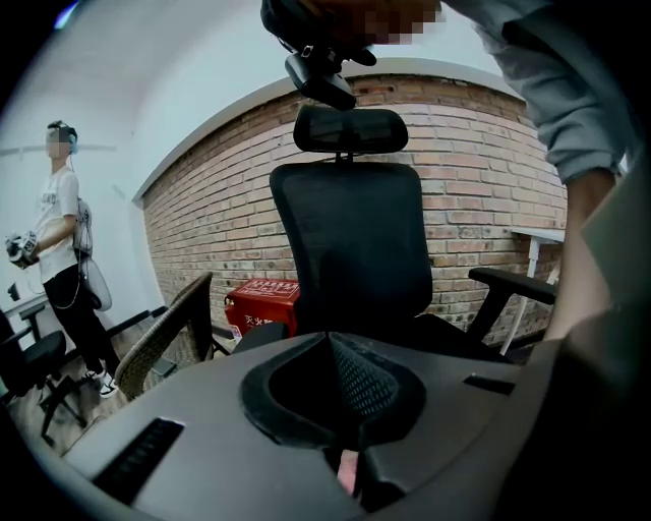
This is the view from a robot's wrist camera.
**How far does the camera sit from the spot at pixel [433, 132]?**
45 centimeters

**Let me know the depth of the spot at pixel [274, 278].**
83 centimeters

**So which is further, the spot at pixel [277, 177] or the spot at pixel [265, 244]?**
the spot at pixel [265, 244]

**How far is it from the spot at pixel [424, 136] over to the spot at pixel [265, 244]?**
91 centimeters

